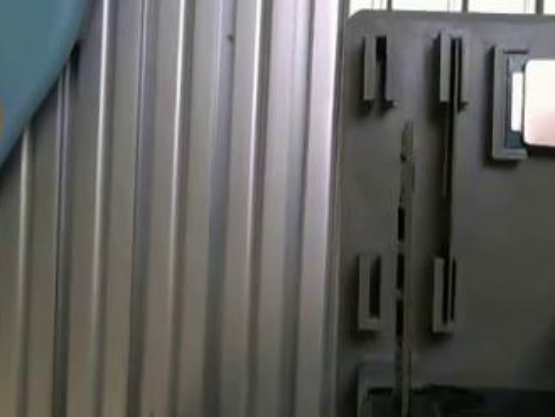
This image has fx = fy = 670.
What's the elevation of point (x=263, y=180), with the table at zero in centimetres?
0.0 centimetres
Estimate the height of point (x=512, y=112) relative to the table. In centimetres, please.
1.7 centimetres
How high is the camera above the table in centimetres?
34.5 centimetres
